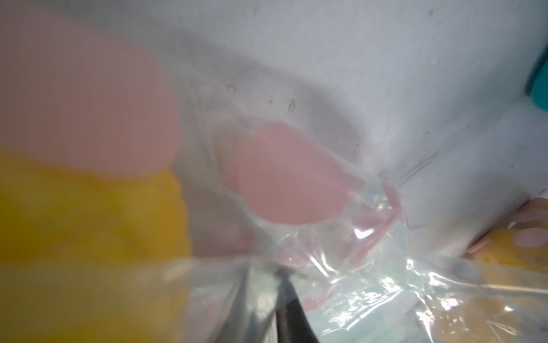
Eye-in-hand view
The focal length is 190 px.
**What's the depth of the surface at (485, 245) in this frame in cm? Digits only.**
20.9

**Tell me the distance from the viewpoint to the surface at (390, 18). [cm] Digits only.**
6.1

**closer one? the surface at (428, 174) / the surface at (298, 324)**
surface at (298, 324)

**From the camera's viewpoint, is the surface at (406, 86) closer in than the surface at (275, 54)? (yes/no)**
no

